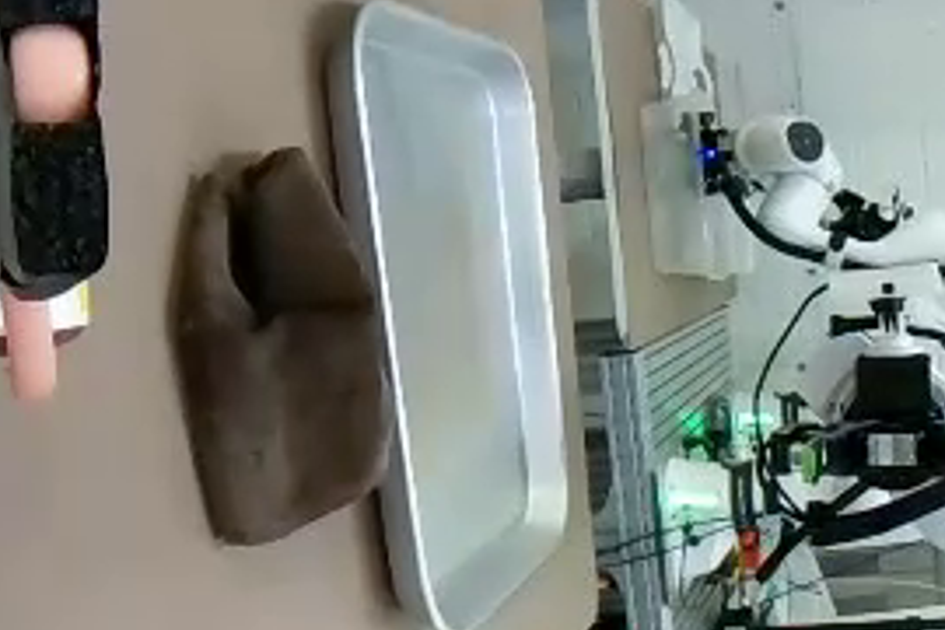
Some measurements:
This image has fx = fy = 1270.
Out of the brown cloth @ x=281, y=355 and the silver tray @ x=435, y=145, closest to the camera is the brown cloth.
